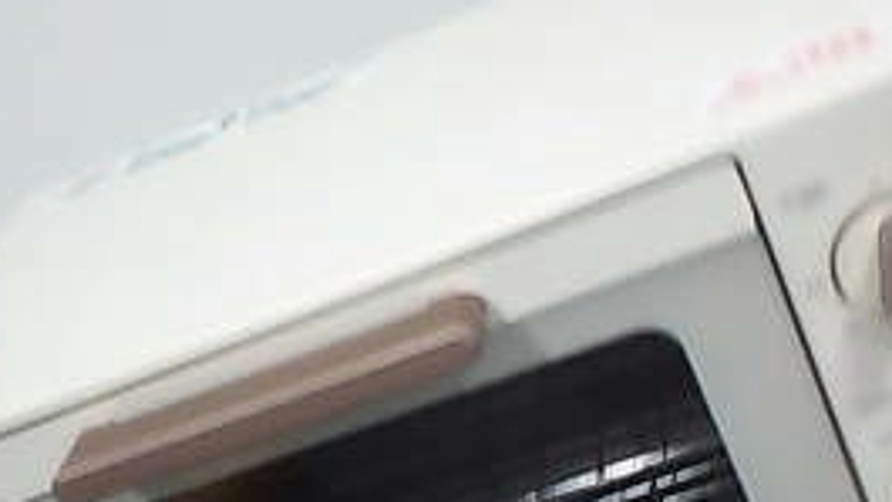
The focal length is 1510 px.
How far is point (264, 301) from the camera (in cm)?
44.7
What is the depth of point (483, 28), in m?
0.576
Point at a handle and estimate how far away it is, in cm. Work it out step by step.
Position in the image: (419, 348)
Opposite edges: (56, 481), (485, 322)
Apparent size = sqrt((485 - 56)**2 + (481 - 322)**2) = 458 px
Actual size ~ 13.7 cm
Distance = focal length * actual size / apparent size = 1510 * 13.7 / 458 = 45.2 cm
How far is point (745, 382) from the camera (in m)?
0.444
